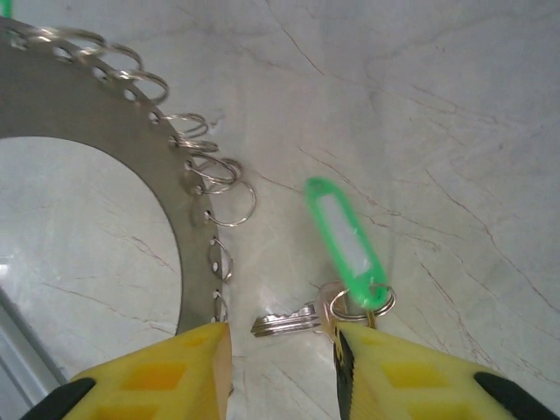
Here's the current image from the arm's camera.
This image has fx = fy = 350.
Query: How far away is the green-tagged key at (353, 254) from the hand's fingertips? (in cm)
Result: ~4.4 cm
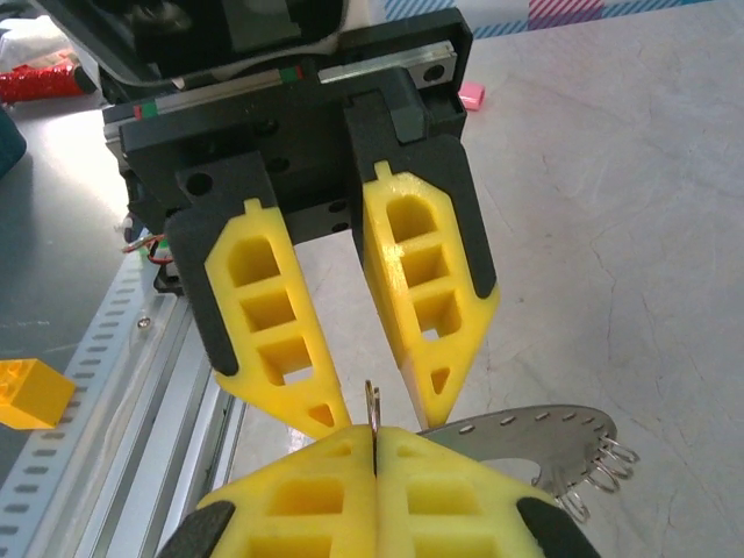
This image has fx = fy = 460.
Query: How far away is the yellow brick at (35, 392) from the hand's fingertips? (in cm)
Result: ~28.9 cm
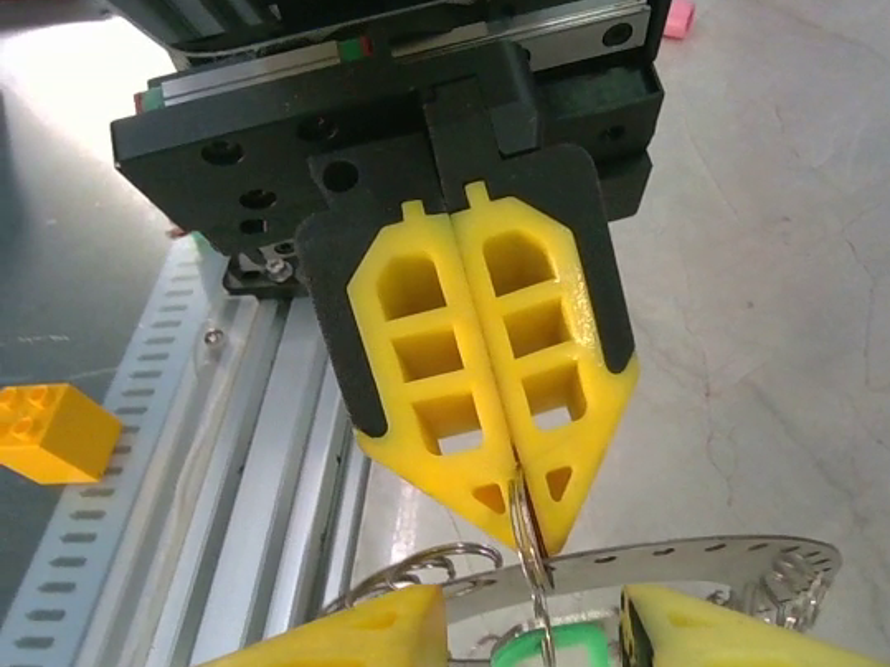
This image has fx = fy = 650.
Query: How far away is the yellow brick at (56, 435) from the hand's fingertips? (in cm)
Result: ~27.6 cm
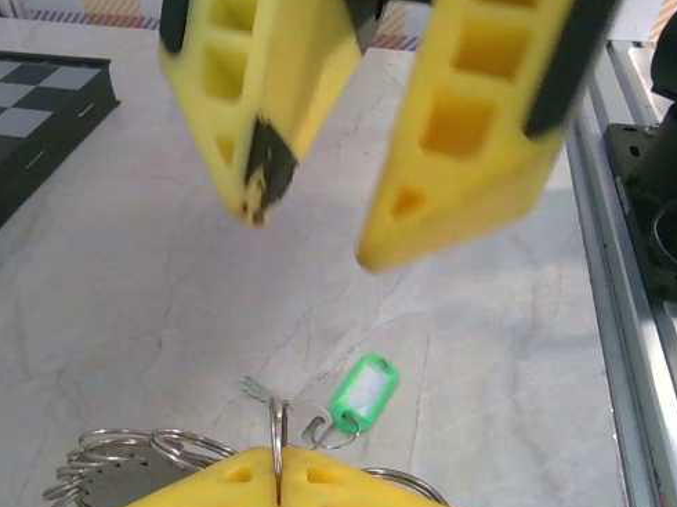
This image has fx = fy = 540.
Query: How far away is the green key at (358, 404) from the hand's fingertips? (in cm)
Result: ~18.5 cm
